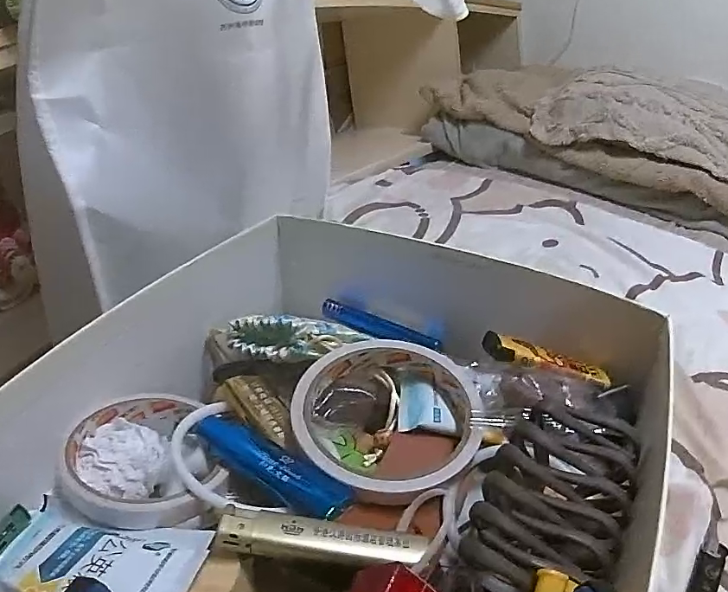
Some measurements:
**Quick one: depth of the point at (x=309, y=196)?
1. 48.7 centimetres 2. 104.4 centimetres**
1. 48.7 centimetres

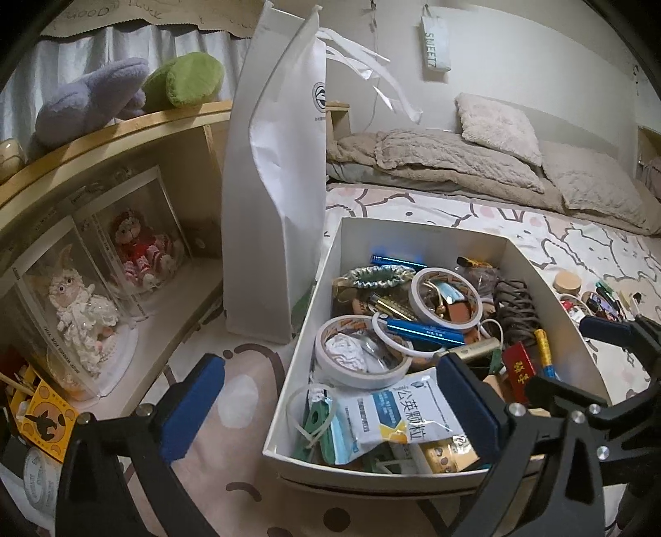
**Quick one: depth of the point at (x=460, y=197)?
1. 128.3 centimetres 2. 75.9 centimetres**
2. 75.9 centimetres

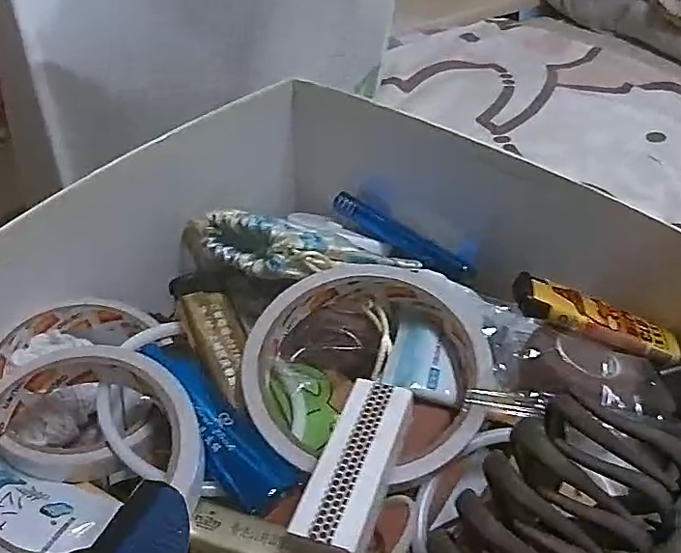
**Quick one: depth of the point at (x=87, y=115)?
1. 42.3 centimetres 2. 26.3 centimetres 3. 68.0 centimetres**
2. 26.3 centimetres

